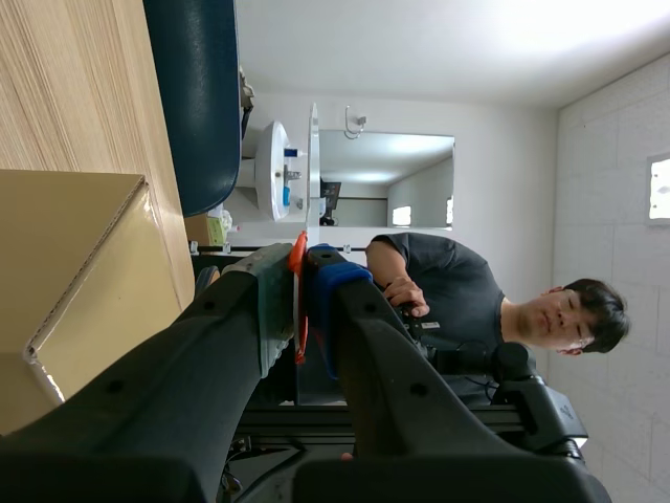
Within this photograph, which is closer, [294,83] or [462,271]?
[462,271]

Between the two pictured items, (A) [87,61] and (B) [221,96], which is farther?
(B) [221,96]

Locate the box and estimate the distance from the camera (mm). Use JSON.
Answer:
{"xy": [62, 263], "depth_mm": 134}

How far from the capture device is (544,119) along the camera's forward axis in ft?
8.563

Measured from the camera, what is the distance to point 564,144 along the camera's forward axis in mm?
2549

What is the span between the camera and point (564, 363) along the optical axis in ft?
8.064

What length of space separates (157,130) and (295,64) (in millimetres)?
1913

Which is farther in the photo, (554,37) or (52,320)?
(554,37)

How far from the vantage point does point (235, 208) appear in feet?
8.286

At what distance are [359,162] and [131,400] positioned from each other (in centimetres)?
302.2

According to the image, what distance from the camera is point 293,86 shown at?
2435mm

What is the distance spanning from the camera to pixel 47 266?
0.434 feet

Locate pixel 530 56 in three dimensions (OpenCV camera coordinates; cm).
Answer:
(92.0, -93.8, 197.4)

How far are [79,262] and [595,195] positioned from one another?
264.0cm

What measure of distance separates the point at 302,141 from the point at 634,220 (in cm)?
187.3

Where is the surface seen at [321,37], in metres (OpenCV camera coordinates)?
(-0.090, -0.984, 1.896)

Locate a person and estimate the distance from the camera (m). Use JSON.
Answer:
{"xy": [471, 299], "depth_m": 1.070}

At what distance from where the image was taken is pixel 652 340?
6.171 feet

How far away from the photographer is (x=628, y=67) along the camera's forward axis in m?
2.029
